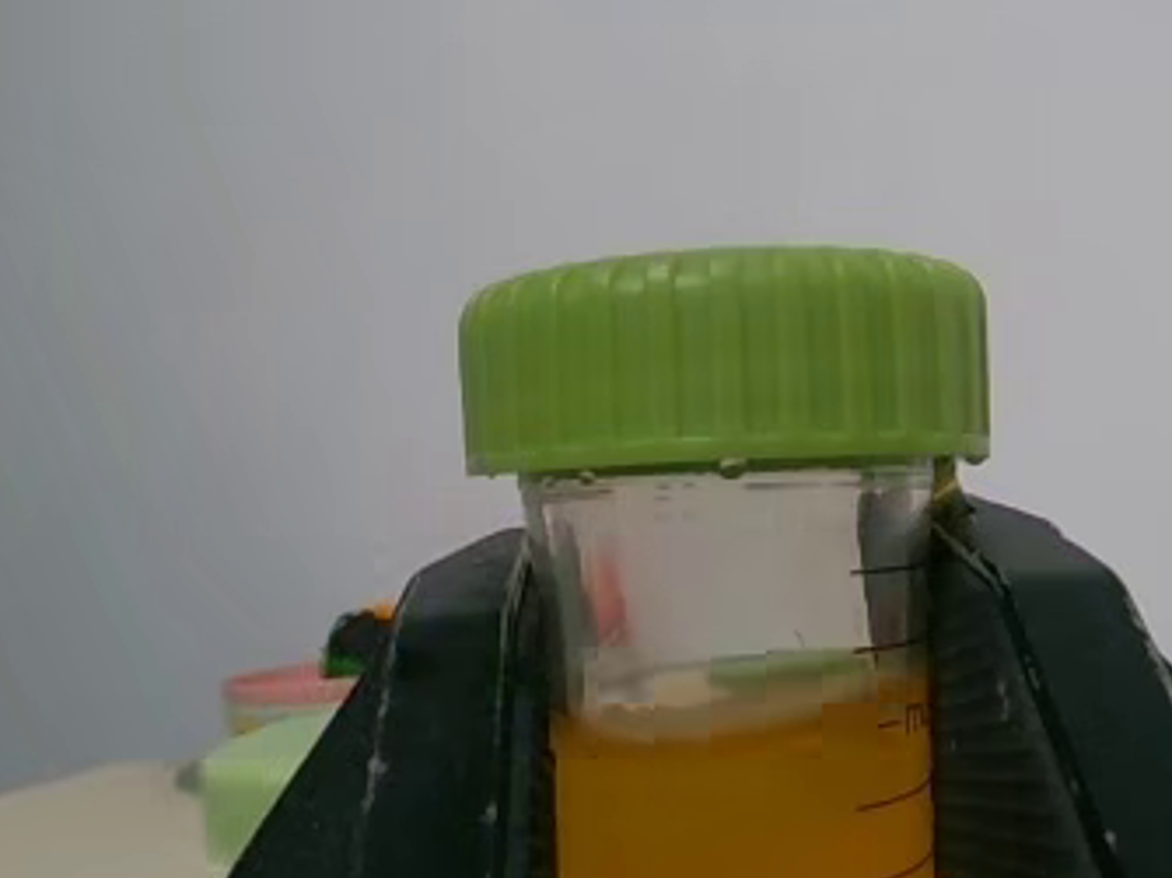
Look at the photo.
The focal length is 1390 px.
the green cap seen at (732,355) breadth (cm)	1.2
the green cap seen at (732,355) overall length (cm)	3.2
measured depth of the green cap seen at (732,355) (cm)	7.6
